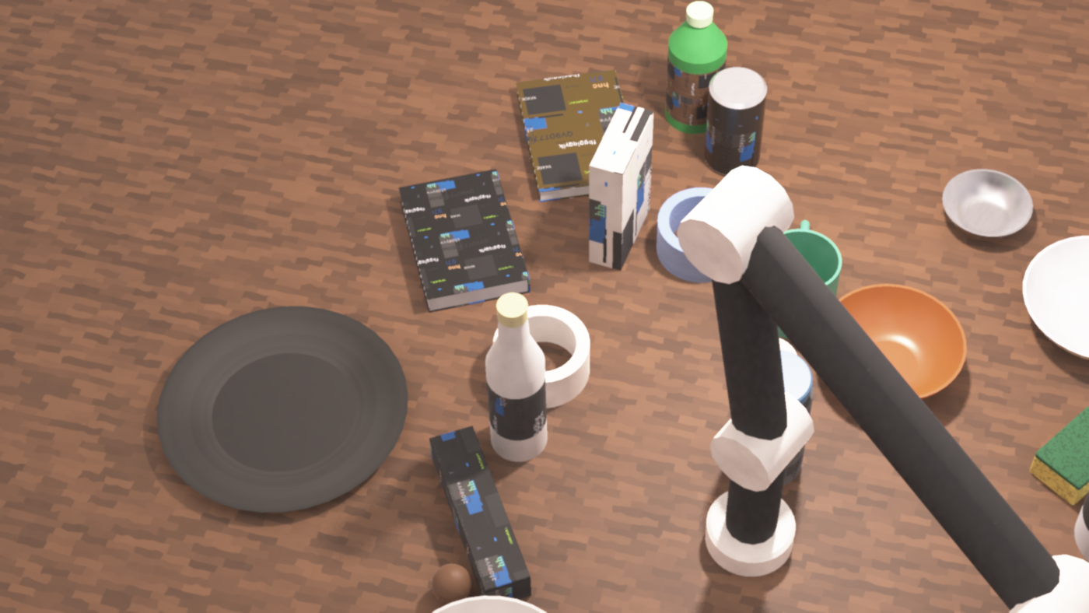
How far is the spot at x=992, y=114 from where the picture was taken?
2.28 m
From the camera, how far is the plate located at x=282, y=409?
2.03 m
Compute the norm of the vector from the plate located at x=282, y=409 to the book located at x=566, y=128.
0.50 m
